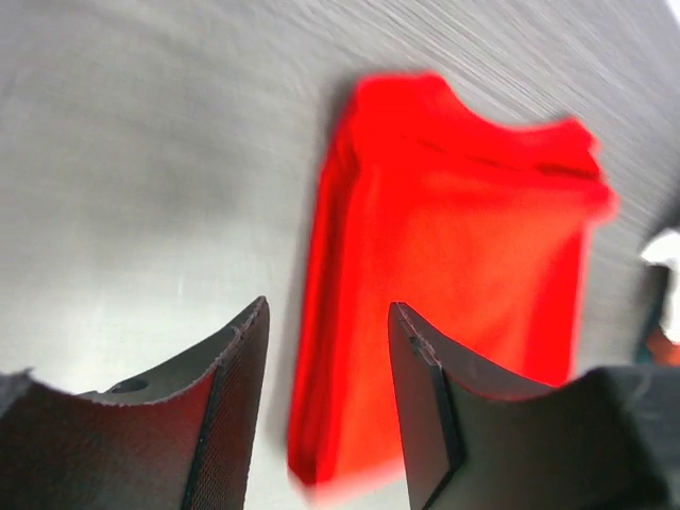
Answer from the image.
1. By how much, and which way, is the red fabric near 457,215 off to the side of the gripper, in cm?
Should be 6.8 centimeters right.
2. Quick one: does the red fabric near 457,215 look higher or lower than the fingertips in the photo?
In the photo, the red fabric near 457,215 appears higher than the fingertips.
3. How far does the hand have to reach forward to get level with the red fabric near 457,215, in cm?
8.3 centimeters.
